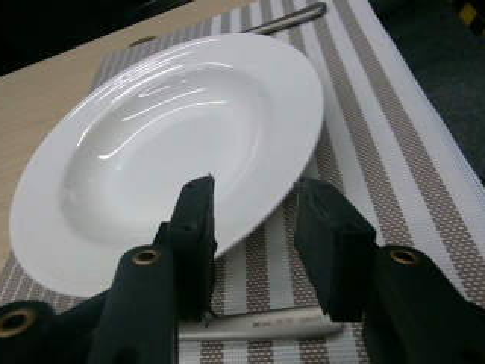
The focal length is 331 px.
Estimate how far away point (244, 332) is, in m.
0.146
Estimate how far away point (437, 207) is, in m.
0.154
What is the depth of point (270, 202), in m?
0.147
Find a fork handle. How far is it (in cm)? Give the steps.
Location: (262, 325)
Edge pixels: (260, 313), (261, 338)
Apparent size = √((261 − 260)² + (338 − 313)²) = 25 px
Physical size ≈ 1.1 cm
Depth = focal length × physical size / apparent size = 331 × 1.1 / 25 = 14.6 cm
